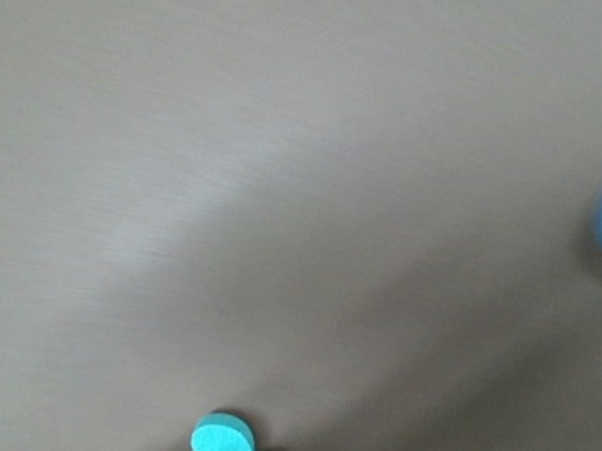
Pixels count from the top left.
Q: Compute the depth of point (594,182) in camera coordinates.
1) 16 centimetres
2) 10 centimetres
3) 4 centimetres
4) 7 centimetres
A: 1) 16 centimetres
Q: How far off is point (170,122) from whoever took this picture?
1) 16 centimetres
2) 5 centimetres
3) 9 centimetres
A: 1) 16 centimetres
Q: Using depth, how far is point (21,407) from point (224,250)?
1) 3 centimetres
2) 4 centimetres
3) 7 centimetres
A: 3) 7 centimetres
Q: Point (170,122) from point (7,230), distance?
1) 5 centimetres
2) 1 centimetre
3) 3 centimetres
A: 1) 5 centimetres
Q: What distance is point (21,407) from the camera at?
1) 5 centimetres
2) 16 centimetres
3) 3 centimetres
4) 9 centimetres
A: 2) 16 centimetres
